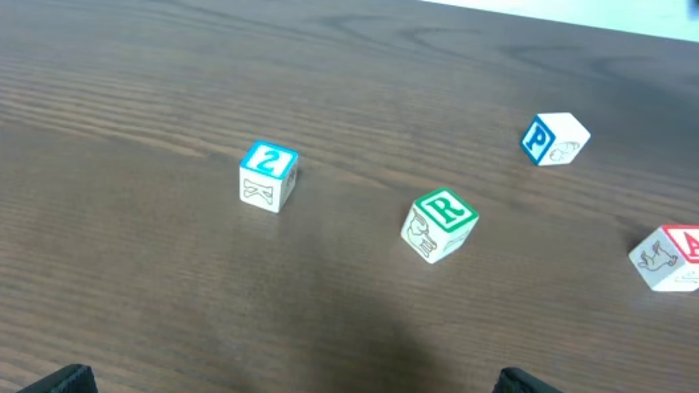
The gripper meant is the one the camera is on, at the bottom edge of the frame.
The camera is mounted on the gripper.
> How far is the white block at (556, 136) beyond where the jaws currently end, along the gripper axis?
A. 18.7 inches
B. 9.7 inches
B
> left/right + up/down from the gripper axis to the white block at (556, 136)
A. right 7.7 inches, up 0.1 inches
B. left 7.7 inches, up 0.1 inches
A
